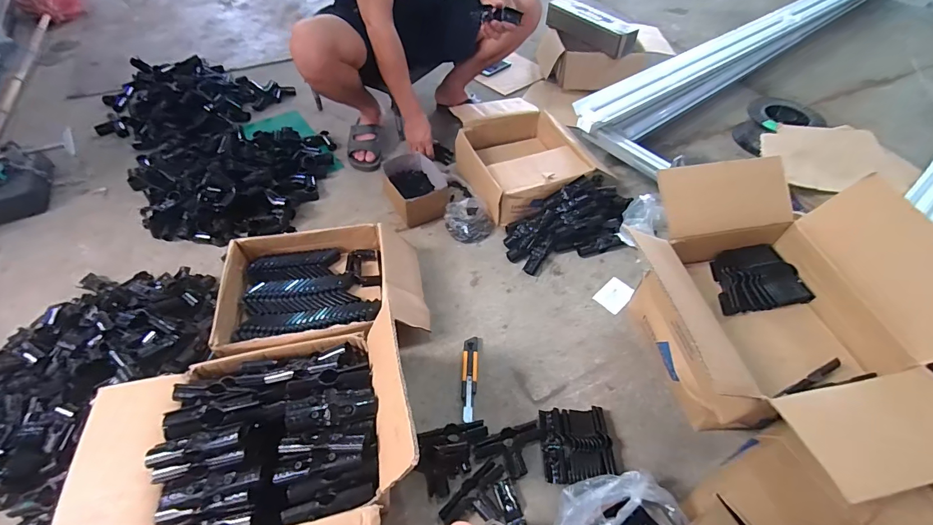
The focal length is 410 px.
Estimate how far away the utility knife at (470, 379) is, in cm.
86.4
